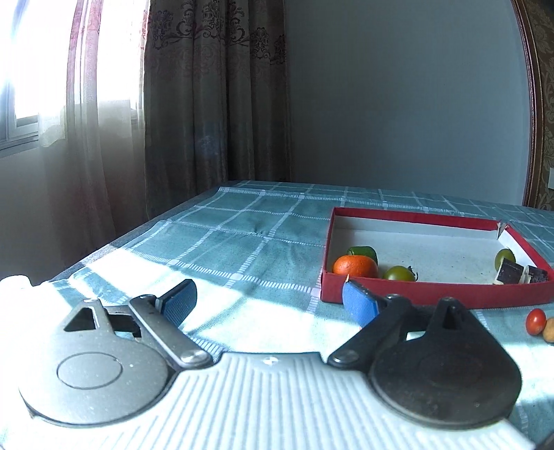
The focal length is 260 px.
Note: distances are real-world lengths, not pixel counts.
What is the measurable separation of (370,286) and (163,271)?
235 mm

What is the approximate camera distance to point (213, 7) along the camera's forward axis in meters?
0.686

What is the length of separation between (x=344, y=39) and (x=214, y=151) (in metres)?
0.890

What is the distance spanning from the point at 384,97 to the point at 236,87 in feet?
2.265

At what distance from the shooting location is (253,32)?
3.333ft

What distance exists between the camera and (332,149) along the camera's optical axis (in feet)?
4.156

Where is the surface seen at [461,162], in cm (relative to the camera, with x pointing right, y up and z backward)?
(88.2, 26.8, -93.1)

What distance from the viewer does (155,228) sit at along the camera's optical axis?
418mm

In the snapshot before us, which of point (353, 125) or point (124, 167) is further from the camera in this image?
point (353, 125)

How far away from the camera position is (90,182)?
0.594 meters

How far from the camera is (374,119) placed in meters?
1.106

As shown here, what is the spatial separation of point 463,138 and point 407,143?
28.5cm

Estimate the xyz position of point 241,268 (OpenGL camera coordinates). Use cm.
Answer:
(-3.5, -5.7, -30.2)

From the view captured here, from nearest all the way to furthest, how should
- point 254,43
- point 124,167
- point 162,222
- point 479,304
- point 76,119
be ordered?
1. point 479,304
2. point 162,222
3. point 76,119
4. point 124,167
5. point 254,43

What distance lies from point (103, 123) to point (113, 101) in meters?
0.080

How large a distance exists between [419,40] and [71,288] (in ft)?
4.814

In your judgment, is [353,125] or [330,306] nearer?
[330,306]

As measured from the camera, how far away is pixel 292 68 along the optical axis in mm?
1222

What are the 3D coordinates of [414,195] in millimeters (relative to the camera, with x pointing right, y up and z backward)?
(370, 63, -591)

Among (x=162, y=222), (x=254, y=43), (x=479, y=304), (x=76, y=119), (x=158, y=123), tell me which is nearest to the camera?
(x=479, y=304)

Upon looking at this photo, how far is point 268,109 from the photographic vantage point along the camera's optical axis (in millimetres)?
1187

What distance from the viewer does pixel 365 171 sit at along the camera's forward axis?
3.987 ft

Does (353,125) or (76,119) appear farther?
(353,125)
